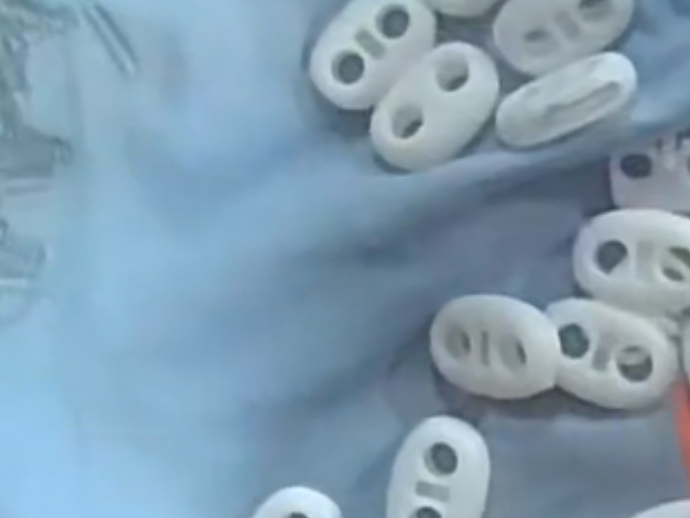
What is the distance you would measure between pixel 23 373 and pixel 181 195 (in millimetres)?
42

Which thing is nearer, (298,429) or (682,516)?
(682,516)

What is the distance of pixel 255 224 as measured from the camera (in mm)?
215

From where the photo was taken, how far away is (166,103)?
0.723 feet

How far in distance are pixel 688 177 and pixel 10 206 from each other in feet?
0.370

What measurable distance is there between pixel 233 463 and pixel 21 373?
4.0 centimetres

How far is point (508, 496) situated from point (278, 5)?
0.284 feet

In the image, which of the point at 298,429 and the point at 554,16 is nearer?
the point at 554,16

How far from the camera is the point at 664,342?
0.202 metres

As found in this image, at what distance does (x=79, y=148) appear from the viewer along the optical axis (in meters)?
0.229

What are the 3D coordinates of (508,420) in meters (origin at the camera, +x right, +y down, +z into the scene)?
(0.026, 0.026, 0.213)

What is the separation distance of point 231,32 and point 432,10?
33 millimetres

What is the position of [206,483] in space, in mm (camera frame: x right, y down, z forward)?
(-21, 35, 222)

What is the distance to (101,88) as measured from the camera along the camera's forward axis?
226 millimetres

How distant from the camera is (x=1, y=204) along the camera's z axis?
0.773ft

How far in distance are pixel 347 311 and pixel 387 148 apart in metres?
0.026

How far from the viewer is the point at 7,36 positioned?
234 millimetres

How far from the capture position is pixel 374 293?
0.214 meters

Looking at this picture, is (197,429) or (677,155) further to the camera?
(197,429)

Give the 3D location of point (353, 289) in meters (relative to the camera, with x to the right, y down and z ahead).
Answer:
(0.002, 0.005, 0.213)

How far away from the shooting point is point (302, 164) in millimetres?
215
